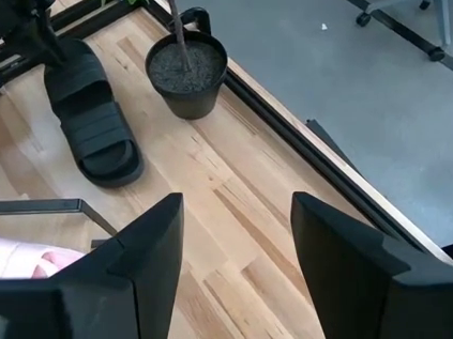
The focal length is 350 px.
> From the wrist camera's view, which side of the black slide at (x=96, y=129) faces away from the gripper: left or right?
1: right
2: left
2
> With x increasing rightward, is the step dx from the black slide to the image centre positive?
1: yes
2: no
1
